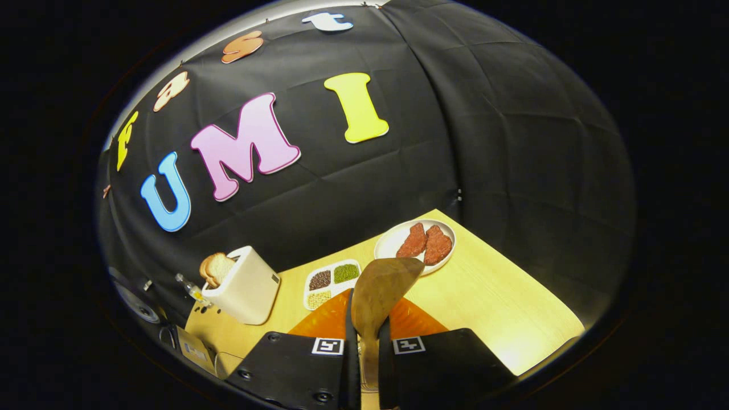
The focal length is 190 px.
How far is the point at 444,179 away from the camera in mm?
766

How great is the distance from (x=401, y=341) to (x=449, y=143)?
855 mm

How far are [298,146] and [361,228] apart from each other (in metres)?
0.408

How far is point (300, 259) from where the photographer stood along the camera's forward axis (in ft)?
2.133

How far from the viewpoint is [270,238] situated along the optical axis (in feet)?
1.935

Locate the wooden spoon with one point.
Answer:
(379, 290)

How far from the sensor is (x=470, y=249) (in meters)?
0.355

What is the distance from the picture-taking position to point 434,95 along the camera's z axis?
629mm

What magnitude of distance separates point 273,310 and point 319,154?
56.7cm

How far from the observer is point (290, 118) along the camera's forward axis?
49.7 cm

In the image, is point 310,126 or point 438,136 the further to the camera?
point 438,136

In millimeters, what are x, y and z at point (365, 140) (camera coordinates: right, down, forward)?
(-3, -276, 607)

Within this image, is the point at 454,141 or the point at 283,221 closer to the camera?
the point at 283,221

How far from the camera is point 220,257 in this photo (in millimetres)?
341

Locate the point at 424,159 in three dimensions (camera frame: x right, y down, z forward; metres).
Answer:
(0.242, -0.236, 0.702)

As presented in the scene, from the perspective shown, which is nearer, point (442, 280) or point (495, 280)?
point (495, 280)

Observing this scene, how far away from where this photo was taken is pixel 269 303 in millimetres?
383

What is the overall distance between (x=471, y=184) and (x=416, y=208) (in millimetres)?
295
